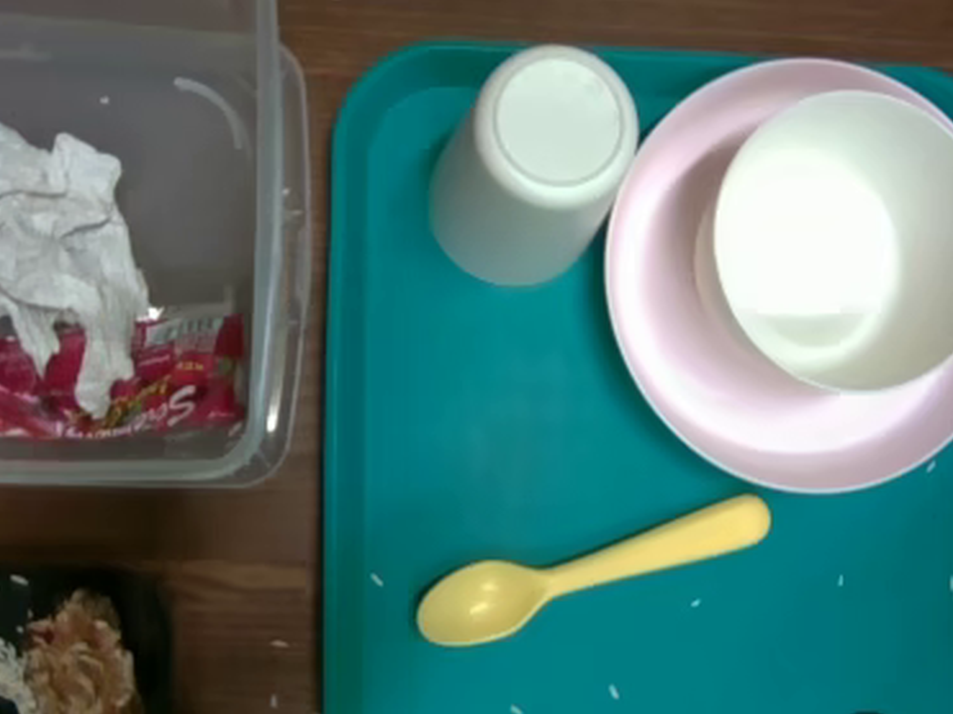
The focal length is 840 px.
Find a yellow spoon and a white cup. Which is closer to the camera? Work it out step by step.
Yellow spoon: at (484, 602), depth ≈ 35.0 cm
White cup: at (540, 150), depth ≈ 27.9 cm
Comparison: 27.9 < 35.0
Closer to the camera: white cup
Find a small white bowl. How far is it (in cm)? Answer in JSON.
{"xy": [854, 242], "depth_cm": 37.7}
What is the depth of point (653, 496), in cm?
36.9
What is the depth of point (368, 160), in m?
0.36
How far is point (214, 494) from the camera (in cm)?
35.5
